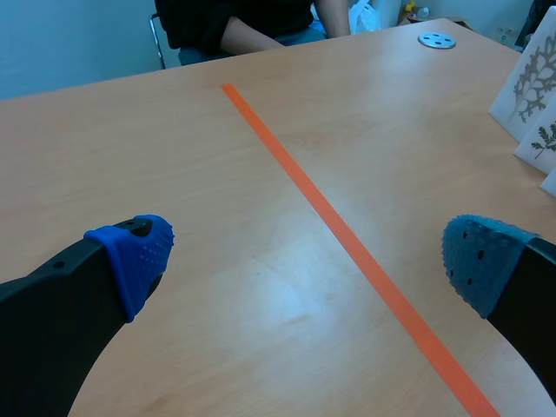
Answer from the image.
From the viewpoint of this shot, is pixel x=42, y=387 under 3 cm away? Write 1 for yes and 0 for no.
0
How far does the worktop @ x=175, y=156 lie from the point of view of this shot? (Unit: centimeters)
41.9 cm.
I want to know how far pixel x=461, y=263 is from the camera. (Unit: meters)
0.100 m.
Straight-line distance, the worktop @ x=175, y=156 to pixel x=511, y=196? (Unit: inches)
15.8 in.
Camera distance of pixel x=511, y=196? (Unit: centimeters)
39.3 cm.
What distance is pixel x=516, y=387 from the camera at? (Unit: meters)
0.261 m.
